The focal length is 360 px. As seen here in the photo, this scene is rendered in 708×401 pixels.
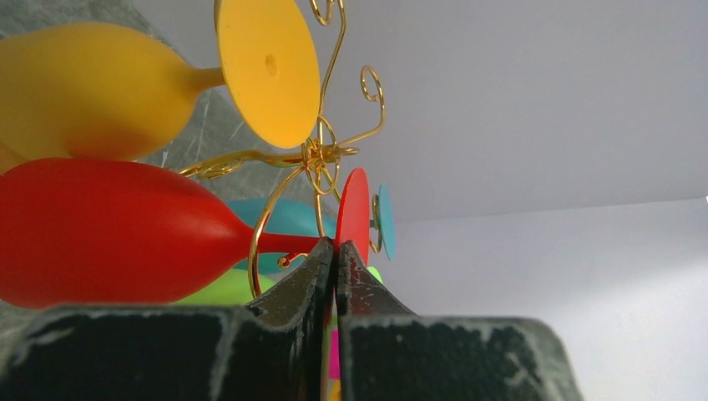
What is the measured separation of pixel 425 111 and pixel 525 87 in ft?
0.54

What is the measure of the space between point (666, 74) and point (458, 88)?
296mm

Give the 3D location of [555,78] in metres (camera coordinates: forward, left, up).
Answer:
(0.548, -0.311, 0.191)

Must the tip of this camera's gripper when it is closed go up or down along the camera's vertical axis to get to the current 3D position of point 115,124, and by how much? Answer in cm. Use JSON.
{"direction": "up", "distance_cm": 5.7}

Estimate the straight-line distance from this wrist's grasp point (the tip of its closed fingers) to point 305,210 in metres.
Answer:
0.21

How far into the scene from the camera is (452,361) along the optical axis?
1.23 inches

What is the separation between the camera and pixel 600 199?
2.780ft

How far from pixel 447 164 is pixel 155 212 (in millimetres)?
689

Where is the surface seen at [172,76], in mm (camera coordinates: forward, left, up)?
(177, 89, 62)

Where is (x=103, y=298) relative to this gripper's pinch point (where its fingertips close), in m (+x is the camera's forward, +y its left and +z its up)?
(0.009, 0.105, -0.025)

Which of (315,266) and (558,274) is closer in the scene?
(315,266)

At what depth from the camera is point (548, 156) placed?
72.0 centimetres

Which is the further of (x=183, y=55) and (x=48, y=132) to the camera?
(x=183, y=55)

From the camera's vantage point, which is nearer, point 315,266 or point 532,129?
point 315,266

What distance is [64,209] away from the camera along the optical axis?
15.6 centimetres

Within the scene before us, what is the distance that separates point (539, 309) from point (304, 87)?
85.0 cm

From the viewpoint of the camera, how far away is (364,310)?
0.08 meters

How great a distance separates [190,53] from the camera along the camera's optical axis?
559 millimetres

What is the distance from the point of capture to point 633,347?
735mm

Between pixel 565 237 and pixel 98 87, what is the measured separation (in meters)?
0.96

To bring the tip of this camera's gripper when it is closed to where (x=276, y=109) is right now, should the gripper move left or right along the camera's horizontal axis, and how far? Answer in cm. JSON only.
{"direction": "left", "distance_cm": 2.7}

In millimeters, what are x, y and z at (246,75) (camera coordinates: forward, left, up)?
(141, 42, 50)

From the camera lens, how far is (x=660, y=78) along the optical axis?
1.748 feet

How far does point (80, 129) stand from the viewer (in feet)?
0.59

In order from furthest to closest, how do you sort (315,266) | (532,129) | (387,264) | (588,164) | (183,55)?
1. (387,264)
2. (588,164)
3. (532,129)
4. (183,55)
5. (315,266)

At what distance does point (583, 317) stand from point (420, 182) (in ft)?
1.53

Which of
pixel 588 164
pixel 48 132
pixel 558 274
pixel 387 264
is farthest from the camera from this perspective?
pixel 387 264
